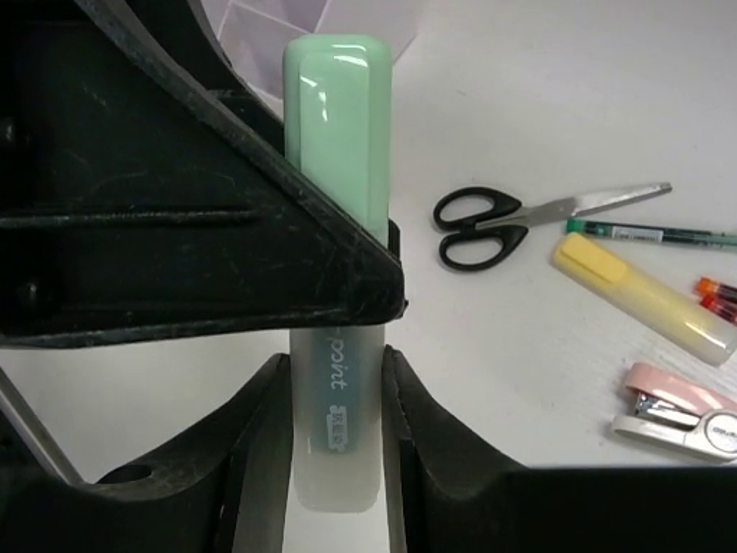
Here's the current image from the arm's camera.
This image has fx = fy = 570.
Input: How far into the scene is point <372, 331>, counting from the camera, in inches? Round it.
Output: Maybe 5 in.
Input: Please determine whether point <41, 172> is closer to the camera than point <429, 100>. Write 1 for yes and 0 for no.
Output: 1
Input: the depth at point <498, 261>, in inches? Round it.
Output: 15 in, roughly.
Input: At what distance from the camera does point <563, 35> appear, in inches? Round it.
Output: It's about 18 in away.
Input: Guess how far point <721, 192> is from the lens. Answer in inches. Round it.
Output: 14 in or so.
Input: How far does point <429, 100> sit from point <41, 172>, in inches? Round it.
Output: Approximately 15 in.
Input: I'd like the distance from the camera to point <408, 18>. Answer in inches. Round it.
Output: It's about 19 in away.
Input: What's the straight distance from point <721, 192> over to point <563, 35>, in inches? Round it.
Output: About 7 in.
